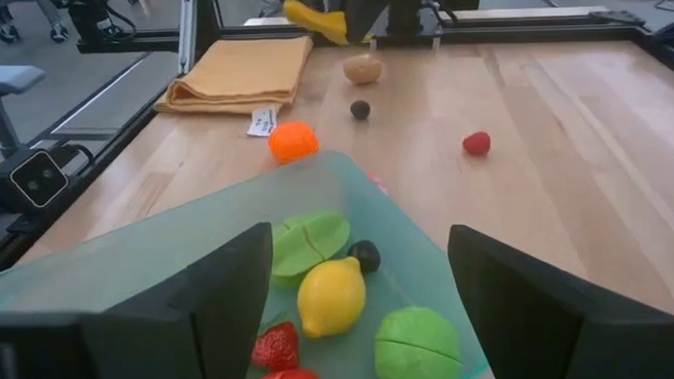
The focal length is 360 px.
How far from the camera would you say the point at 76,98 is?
2.419 metres

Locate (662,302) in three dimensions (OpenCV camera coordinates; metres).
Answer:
(0.215, 0.075, 0.236)

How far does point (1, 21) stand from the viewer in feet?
10.155

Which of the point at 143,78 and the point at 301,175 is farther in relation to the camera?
the point at 143,78

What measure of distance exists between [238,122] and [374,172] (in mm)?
201

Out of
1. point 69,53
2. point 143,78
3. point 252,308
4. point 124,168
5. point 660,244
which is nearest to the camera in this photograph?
point 252,308

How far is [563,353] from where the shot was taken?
0.062m

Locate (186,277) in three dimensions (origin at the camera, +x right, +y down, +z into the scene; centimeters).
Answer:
(-3.0, 1.7, 6.9)

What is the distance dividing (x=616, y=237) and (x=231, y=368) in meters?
0.320

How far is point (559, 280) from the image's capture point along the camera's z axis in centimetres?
7.0

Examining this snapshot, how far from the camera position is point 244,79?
0.499m

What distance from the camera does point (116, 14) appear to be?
689 millimetres

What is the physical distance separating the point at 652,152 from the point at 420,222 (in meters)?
0.263

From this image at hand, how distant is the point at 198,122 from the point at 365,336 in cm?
35.6

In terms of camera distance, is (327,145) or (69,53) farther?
(69,53)

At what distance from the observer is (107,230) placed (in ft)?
1.055

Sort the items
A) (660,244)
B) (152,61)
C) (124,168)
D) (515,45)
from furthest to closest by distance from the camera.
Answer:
(152,61) → (515,45) → (124,168) → (660,244)

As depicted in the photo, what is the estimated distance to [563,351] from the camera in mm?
62

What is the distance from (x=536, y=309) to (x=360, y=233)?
0.232 meters

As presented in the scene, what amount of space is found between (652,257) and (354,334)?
9.05 inches

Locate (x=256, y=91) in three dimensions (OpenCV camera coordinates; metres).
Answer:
(-0.106, -0.129, 0.462)

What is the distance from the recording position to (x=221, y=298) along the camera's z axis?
0.067 m

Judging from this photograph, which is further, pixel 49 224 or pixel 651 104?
pixel 651 104
